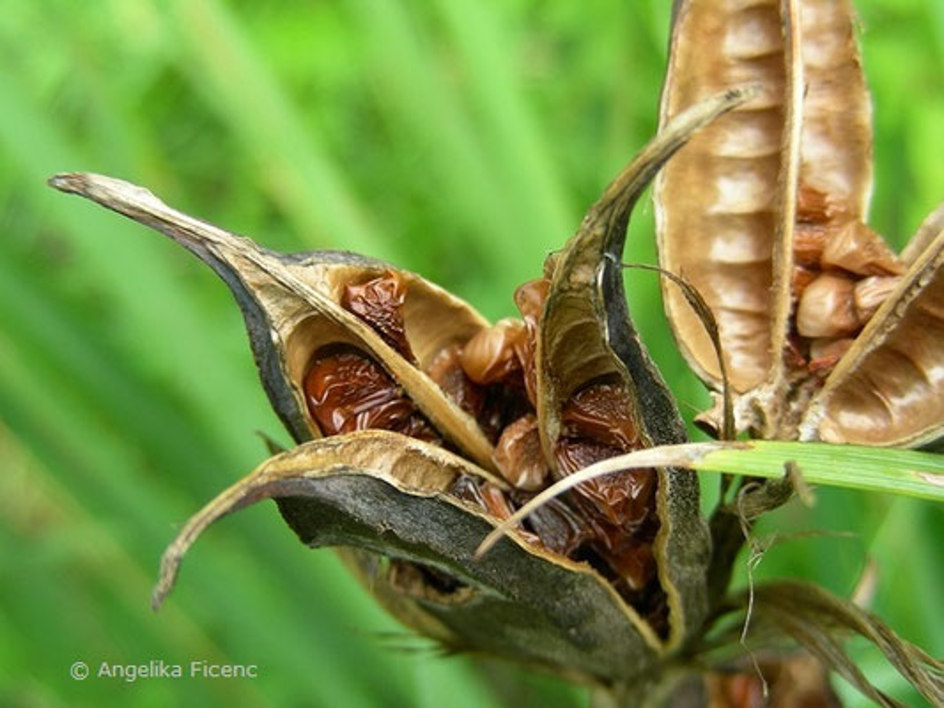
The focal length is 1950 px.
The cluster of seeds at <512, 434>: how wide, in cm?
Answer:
Probably around 1.3 centimeters.
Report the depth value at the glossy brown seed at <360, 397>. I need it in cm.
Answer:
Maybe 10.7 centimeters.
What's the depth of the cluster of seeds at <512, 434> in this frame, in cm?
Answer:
I'd estimate 10.7 centimeters.
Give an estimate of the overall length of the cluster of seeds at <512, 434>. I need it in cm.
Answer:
It comes to about 2.4 centimeters.
